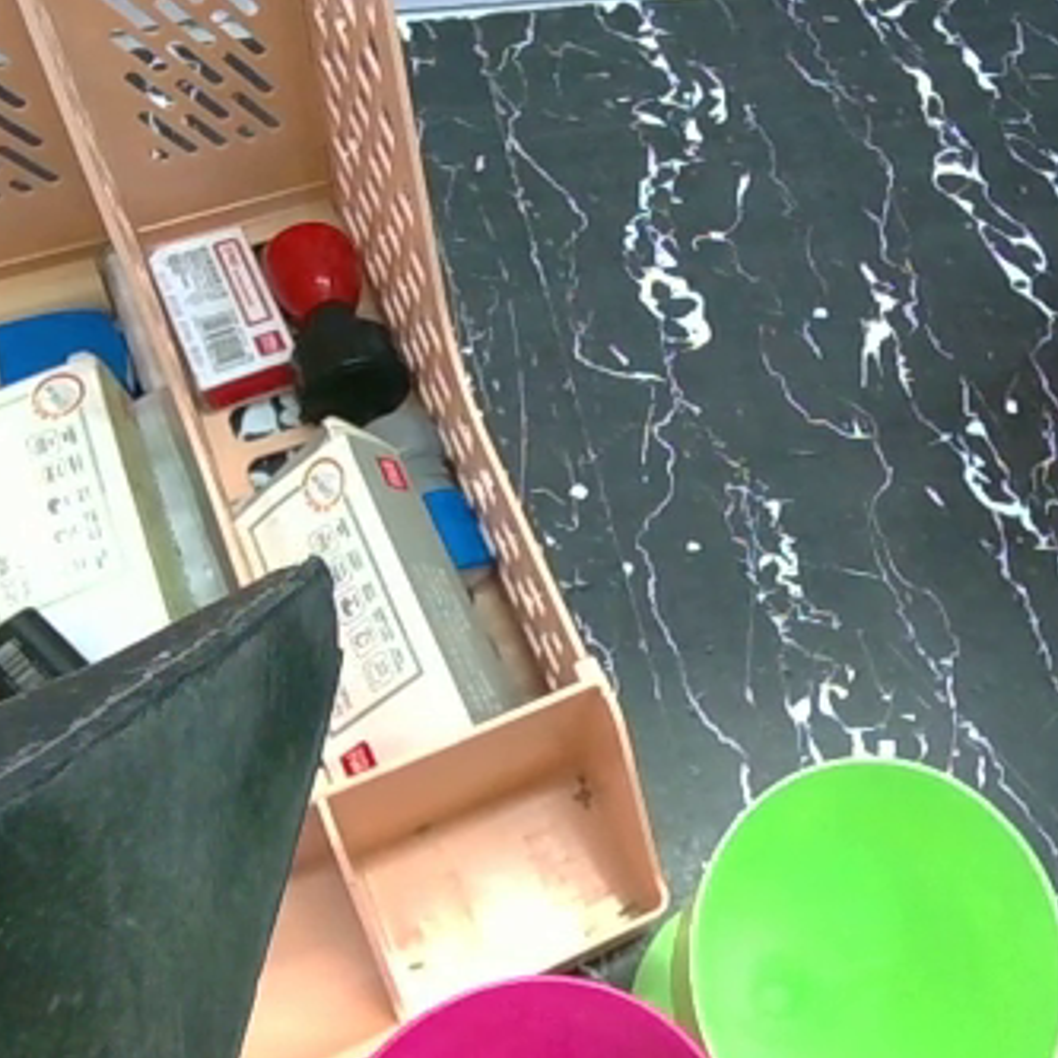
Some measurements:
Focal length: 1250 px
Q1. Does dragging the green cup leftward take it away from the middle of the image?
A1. No

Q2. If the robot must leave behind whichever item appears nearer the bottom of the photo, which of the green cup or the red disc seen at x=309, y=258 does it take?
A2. The red disc

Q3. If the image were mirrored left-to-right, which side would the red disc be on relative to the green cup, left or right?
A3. Right

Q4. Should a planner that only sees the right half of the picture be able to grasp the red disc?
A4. No

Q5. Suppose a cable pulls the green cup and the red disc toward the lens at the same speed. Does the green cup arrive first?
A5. Yes

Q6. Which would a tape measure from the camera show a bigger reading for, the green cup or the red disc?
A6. The red disc

